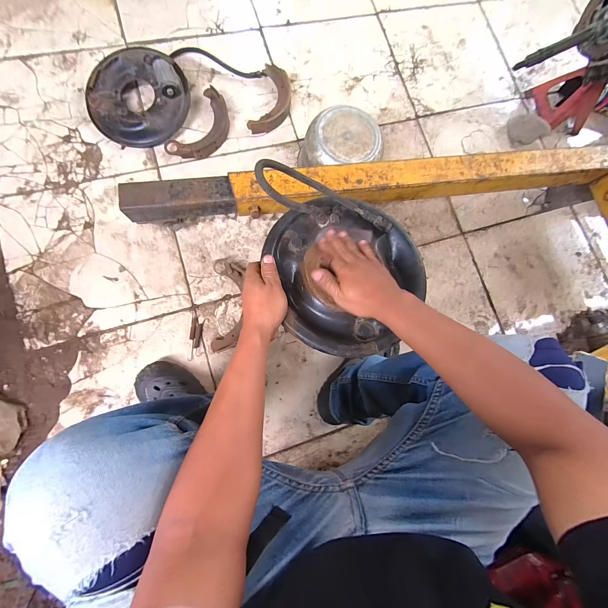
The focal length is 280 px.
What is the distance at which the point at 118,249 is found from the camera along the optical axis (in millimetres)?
714

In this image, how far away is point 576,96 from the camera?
32.52 inches

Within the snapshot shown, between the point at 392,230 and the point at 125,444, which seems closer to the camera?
the point at 125,444

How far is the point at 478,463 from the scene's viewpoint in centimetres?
33.6

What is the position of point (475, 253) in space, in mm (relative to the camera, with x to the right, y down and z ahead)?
(513, -152, 834)

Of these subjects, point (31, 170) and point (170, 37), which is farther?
point (170, 37)

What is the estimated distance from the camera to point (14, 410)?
0.622m

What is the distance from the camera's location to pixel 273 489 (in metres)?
0.342

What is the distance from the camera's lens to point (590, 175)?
745 mm

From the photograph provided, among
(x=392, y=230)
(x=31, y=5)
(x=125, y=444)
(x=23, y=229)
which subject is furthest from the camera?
(x=31, y=5)

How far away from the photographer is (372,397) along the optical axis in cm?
55.1

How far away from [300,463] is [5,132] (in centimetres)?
113.9

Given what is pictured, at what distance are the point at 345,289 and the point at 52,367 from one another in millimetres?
726

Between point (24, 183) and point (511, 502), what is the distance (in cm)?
117.7

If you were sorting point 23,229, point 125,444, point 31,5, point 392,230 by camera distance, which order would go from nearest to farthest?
point 125,444, point 392,230, point 23,229, point 31,5

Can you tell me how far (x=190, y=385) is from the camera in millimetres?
654

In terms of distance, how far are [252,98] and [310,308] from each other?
0.739 metres

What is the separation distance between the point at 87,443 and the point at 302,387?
50.7 cm

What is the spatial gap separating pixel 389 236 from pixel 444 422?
0.305 meters

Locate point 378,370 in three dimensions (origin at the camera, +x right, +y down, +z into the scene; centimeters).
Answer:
(14.4, 12.8, 53.5)

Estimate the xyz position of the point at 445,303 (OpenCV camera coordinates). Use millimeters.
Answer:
(414, -2, 814)

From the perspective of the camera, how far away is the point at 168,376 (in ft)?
2.093

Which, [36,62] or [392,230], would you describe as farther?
[36,62]
